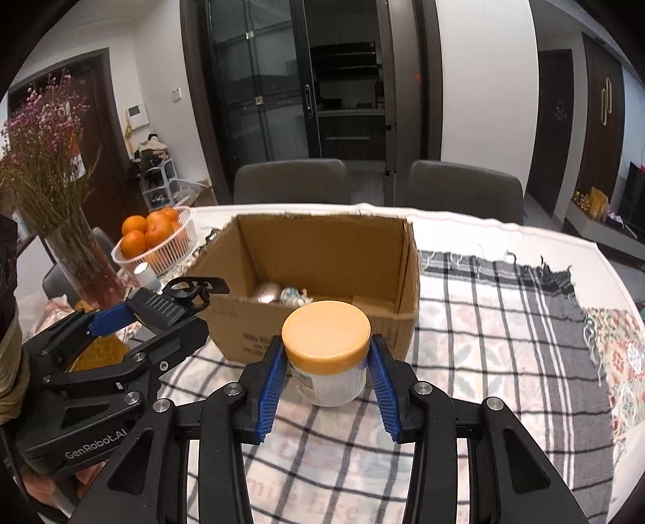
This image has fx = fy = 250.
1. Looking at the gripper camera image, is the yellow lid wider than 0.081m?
no
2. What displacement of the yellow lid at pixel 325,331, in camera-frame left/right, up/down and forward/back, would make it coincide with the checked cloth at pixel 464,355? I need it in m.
0.189m to the right / 0.083m down / 0.184m forward
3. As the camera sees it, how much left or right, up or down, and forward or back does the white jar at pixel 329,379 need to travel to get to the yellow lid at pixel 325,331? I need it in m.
0.001m to the left / 0.021m up / 0.006m forward
